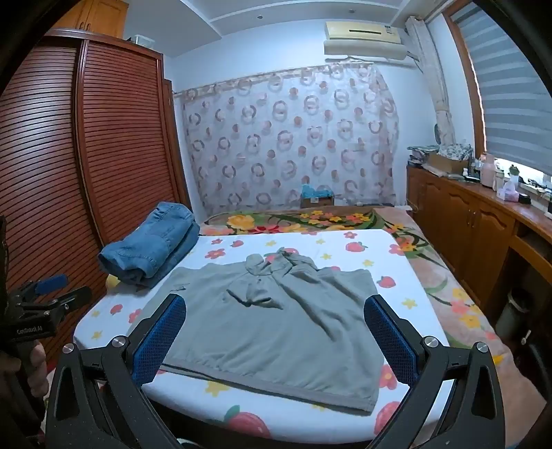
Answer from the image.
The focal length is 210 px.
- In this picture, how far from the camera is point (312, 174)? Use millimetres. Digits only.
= 2119
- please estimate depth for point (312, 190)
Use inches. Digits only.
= 83.2
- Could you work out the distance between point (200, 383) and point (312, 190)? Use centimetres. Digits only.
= 207.1
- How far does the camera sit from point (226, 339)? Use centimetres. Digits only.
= 27.4
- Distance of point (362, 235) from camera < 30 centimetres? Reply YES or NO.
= NO
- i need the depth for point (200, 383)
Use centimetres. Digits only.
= 21.0
